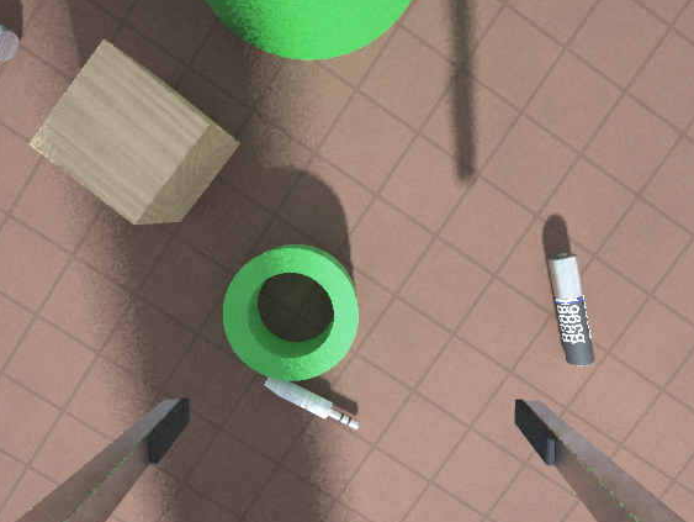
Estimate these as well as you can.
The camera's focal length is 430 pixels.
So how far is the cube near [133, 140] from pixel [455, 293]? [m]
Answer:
0.129 meters
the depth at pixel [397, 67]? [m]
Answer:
0.165 meters
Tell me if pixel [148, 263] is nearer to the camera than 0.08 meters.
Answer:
no
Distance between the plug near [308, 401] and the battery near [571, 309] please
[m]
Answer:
0.110 meters
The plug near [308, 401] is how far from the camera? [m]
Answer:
0.174 meters
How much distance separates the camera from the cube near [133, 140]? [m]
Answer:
0.129 meters
